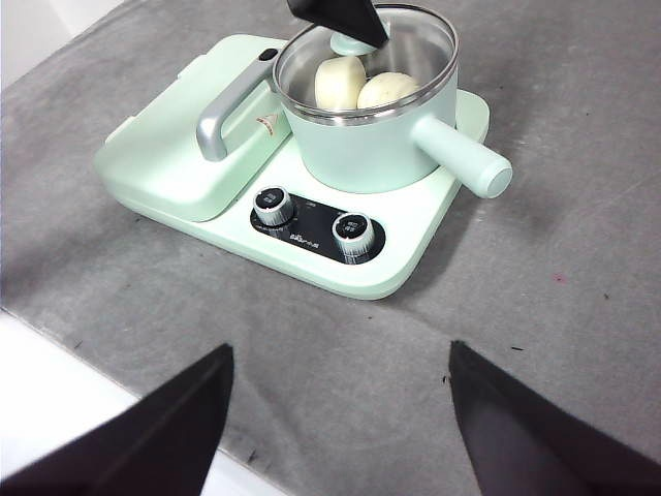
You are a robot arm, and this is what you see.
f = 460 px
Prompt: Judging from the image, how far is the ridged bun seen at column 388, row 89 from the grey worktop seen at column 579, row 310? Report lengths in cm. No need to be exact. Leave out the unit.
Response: 24

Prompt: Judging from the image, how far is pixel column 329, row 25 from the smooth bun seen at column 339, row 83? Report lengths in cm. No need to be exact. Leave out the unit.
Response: 6

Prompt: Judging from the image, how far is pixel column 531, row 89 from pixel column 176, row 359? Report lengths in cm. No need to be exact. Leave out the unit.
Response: 48

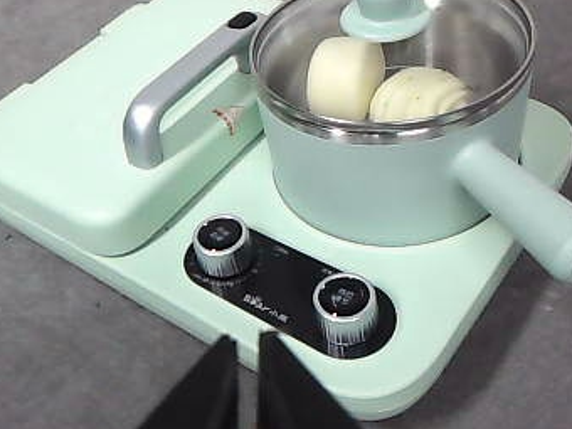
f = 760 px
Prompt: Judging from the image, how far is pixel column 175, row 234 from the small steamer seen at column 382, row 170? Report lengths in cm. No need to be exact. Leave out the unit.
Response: 14

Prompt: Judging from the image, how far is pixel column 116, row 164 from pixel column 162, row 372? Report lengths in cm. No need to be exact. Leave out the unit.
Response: 13

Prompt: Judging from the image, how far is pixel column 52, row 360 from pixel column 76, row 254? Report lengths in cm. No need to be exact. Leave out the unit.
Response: 7

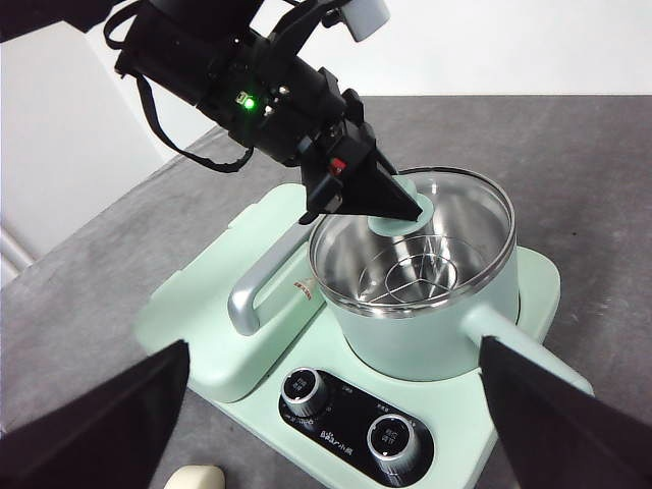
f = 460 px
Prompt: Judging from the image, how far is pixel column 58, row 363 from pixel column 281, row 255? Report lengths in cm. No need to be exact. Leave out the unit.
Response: 39

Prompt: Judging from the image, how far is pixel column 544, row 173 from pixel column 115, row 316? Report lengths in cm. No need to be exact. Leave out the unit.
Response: 59

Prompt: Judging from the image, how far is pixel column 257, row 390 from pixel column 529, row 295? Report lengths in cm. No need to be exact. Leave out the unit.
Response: 24

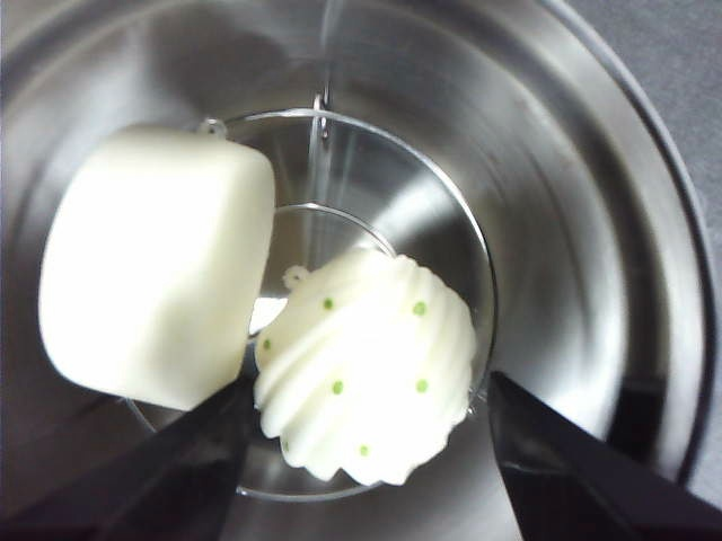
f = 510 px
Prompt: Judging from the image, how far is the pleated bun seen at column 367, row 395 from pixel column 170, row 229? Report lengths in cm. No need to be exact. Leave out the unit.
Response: 5

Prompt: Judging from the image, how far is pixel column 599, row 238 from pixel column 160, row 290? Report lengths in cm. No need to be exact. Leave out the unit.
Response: 9

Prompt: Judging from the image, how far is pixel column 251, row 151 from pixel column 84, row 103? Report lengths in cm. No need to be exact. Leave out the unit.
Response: 4

